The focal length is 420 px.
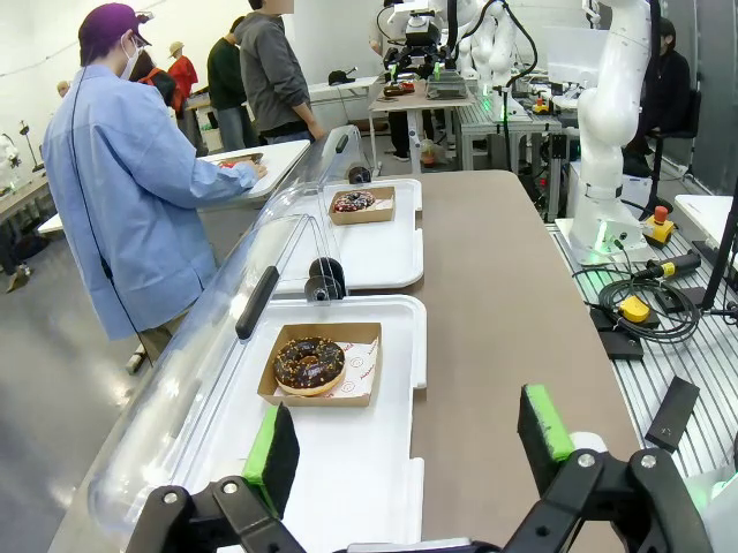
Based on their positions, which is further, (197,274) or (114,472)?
(197,274)

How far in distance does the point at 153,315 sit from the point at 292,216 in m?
0.55

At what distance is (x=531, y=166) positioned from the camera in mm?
2891

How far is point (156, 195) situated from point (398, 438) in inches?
27.36

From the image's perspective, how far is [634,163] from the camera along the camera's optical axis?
202.0 cm

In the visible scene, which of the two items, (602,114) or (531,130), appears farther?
(531,130)

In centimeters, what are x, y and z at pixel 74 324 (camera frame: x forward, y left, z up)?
(228.1, 194.4, -27.7)

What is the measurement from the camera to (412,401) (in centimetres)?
46.1

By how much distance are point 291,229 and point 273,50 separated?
1.43m

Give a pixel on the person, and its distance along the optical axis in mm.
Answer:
(128, 195), 740 mm

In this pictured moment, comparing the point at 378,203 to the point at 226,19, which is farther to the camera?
the point at 226,19

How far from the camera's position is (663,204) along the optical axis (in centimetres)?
263.7

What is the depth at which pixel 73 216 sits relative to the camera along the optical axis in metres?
0.74

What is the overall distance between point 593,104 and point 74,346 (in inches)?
108.14

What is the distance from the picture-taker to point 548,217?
8.278ft

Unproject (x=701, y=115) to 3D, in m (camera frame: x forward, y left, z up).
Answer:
(2.683, -2.999, 1.501)

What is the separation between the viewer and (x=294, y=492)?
0.40m

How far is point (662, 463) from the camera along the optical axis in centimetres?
8.0
